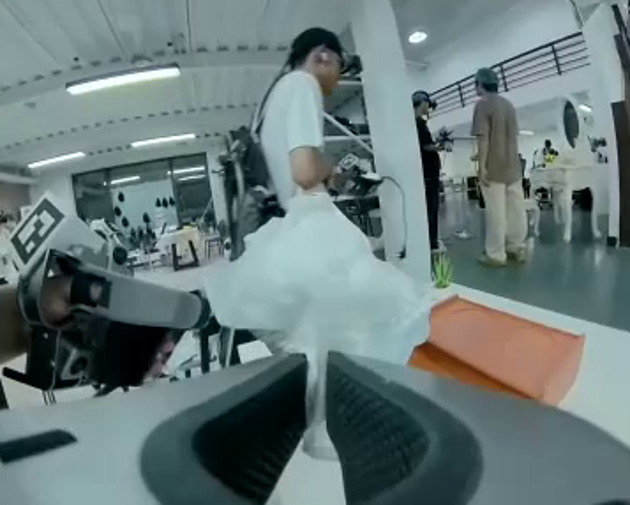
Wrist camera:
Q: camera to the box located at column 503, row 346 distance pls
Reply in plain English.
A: Somewhere near 0.32 m.
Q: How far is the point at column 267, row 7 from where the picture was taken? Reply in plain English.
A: About 1.80 m.
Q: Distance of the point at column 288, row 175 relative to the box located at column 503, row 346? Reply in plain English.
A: ~0.67 m
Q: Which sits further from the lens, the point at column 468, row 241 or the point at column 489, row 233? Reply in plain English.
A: The point at column 468, row 241 is the farther one.
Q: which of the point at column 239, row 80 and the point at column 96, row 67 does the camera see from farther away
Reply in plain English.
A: It's the point at column 239, row 80.
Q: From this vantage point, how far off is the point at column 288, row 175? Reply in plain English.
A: It's roughly 0.77 m from the lens.
